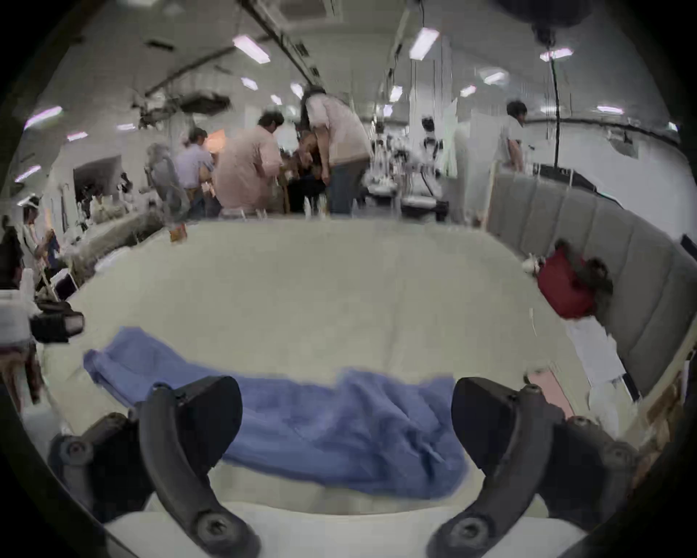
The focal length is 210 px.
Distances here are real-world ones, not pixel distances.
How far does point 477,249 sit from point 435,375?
64.8cm

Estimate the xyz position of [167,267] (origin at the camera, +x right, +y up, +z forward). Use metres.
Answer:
(-0.683, 0.044, 0.586)

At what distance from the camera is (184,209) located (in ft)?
4.487

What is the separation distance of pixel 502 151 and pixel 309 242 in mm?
3108

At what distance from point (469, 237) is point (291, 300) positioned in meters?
0.837

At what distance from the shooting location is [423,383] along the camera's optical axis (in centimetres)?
27.5

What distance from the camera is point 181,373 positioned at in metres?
0.258

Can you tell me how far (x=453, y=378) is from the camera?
0.274m

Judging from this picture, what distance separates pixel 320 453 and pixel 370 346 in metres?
0.195

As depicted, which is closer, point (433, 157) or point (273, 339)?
point (273, 339)

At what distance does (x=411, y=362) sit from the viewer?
0.311 metres

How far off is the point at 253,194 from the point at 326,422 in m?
1.529

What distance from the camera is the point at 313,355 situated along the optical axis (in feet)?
1.063

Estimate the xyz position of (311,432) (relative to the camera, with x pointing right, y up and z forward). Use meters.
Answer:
(-0.045, -0.186, 0.205)

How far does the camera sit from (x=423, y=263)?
617 millimetres

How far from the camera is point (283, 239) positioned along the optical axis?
30.97 inches

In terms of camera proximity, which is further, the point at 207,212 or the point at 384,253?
the point at 207,212

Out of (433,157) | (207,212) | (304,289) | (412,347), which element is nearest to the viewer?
(412,347)

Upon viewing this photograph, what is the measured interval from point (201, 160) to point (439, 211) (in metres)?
2.899

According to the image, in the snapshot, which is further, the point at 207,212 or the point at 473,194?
the point at 473,194

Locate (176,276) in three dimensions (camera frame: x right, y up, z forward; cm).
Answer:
(-57.1, 1.1, 53.4)

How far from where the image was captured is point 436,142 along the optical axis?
2.221 meters

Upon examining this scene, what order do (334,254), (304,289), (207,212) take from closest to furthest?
(304,289)
(334,254)
(207,212)
